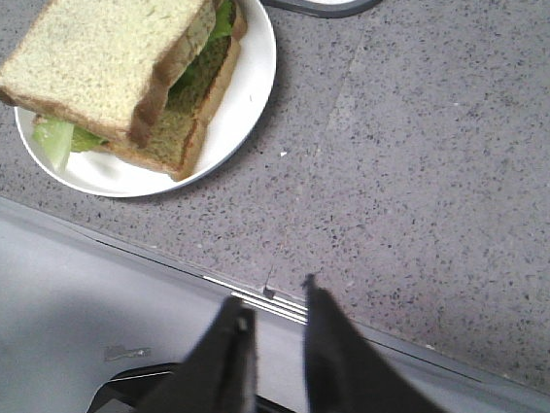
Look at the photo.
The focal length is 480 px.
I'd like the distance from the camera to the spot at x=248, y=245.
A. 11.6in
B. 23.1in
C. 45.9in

A.

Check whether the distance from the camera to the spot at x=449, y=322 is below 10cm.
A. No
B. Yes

A.

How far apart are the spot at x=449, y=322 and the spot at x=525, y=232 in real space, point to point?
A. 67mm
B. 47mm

A.

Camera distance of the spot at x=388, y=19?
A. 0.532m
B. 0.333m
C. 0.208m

B.

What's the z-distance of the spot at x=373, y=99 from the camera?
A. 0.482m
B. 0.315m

B.

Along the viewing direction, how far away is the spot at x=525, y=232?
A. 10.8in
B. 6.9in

A.

